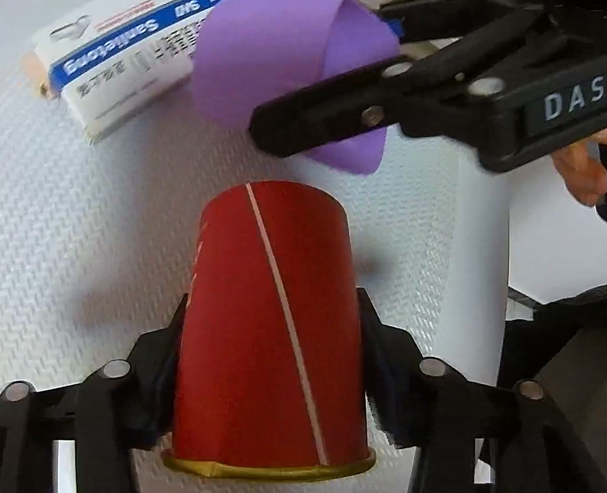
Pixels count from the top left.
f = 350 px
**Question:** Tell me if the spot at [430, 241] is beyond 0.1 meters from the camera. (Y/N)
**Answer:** Y

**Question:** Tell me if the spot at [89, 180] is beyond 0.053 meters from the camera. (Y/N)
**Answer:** Y

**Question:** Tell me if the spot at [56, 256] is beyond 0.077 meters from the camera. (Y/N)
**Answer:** Y

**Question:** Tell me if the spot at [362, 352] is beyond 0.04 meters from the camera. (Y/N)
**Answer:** Y

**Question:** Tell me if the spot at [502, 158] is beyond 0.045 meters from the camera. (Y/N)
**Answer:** Y

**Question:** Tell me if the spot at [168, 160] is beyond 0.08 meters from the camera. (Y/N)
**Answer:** Y

